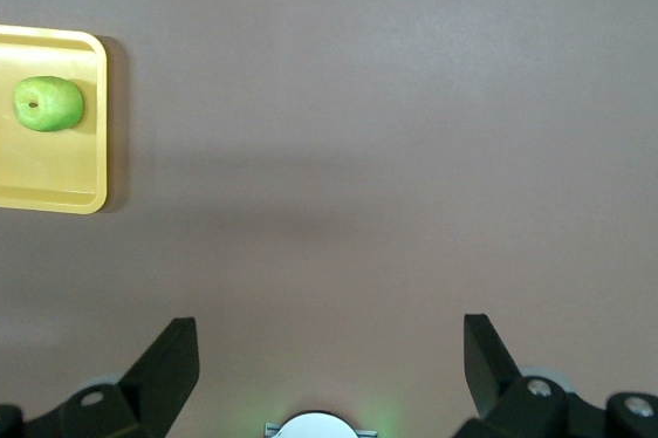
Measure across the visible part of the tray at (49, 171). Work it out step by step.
Actual size ~ 26.1 cm
Opposite edges: (45, 29), (45, 210)
Size in pixels = 210 - 29 = 181 px
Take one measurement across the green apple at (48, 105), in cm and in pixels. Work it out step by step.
Actual size ~ 7.3 cm
Opposite edges: (48, 76), (48, 130)
Size in pixels = 130 - 76 = 54 px
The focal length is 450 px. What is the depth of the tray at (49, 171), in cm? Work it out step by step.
Depth = focal length * actual size / size in pixels = 450 * 26.1 / 181 = 64.9 cm
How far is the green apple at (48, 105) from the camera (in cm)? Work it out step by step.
Depth = focal length * actual size / size in pixels = 450 * 7.3 / 54 = 60.8 cm
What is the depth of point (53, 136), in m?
0.675
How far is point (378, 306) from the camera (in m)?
0.710
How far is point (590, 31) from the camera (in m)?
0.634
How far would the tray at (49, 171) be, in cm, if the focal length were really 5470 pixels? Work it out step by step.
Depth = focal length * actual size / size in pixels = 5470 * 26.1 / 181 = 788.8 cm
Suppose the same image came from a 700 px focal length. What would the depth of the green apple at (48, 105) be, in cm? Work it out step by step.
Depth = focal length * actual size / size in pixels = 700 * 7.3 / 54 = 94.6 cm
